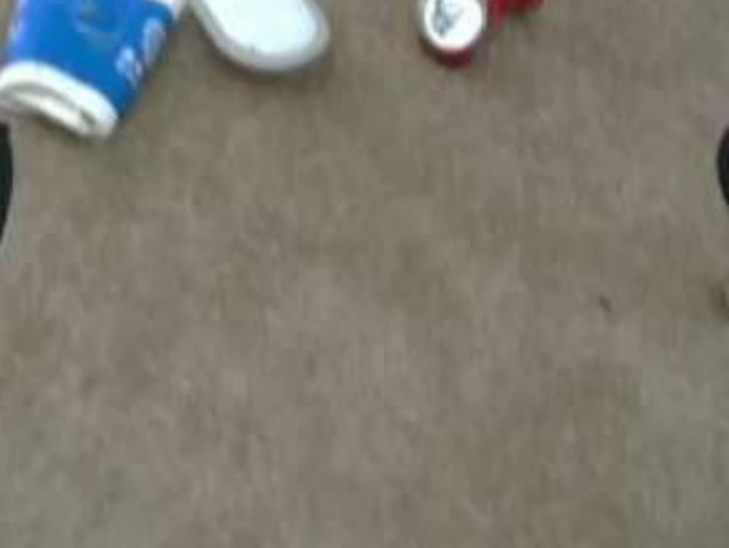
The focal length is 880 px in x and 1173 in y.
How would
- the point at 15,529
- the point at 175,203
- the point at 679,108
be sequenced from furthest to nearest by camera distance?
the point at 679,108 > the point at 175,203 > the point at 15,529

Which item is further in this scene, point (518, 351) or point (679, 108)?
point (679, 108)

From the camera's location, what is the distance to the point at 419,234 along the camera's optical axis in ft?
1.863

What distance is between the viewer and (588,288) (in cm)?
57.9

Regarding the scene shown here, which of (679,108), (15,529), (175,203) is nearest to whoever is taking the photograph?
(15,529)

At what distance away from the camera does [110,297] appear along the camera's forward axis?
0.491 m

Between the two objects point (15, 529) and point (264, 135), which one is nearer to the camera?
point (15, 529)

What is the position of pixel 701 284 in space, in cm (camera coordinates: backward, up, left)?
(-60.6, -0.4, -22.8)

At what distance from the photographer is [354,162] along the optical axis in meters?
0.587

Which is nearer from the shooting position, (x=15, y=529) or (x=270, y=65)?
(x=15, y=529)

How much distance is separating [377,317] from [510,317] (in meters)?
0.087

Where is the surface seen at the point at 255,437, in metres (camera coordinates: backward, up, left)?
(-0.471, -0.066, 0.060)

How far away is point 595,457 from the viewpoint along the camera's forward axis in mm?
517

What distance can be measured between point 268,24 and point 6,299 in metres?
0.232

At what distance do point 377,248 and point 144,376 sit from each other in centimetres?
16.3

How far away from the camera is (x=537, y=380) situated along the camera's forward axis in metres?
0.534

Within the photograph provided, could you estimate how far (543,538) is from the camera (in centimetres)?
48.4

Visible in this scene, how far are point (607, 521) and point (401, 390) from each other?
0.125 meters

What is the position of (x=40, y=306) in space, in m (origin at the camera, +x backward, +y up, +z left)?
(-0.477, -0.014, 0.184)

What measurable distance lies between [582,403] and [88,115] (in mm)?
333

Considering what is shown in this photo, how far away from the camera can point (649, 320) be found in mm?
578

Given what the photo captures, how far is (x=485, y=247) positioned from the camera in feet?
1.891

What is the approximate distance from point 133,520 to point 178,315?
0.098 meters
